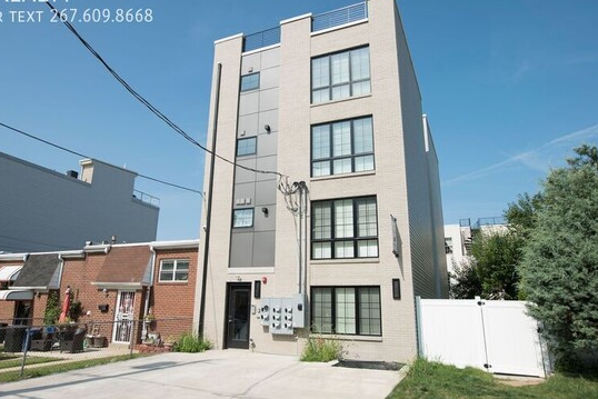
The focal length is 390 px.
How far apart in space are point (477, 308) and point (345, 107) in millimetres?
8552

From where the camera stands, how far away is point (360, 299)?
540 inches

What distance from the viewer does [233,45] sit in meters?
18.6

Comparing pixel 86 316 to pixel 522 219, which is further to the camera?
pixel 522 219

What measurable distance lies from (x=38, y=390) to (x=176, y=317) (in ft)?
25.6

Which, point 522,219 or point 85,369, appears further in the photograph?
point 522,219

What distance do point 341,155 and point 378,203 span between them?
249 centimetres

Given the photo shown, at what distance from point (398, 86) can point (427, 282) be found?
8621 millimetres

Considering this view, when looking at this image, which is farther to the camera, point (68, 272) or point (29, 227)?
point (29, 227)

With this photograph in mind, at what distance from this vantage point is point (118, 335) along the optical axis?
17664mm

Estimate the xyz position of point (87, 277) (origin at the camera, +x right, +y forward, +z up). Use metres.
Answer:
(-10.73, 19.38, -3.93)

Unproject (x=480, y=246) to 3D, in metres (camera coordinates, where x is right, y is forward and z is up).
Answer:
(11.45, 25.52, -2.92)

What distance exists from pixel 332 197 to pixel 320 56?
6377mm

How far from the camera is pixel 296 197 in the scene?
15392mm

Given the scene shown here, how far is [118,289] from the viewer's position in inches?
707

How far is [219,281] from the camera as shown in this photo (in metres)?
15.8

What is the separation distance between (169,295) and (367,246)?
8.95 m

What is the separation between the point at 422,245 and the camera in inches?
695

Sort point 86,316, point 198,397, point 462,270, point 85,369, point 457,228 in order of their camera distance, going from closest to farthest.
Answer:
point 198,397
point 85,369
point 86,316
point 462,270
point 457,228

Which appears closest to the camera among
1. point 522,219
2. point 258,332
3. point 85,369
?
point 85,369

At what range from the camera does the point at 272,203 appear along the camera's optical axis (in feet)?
52.0

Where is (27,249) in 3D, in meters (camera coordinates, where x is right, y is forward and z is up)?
(-21.96, 30.61, -4.03)

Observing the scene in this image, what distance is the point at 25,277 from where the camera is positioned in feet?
69.3
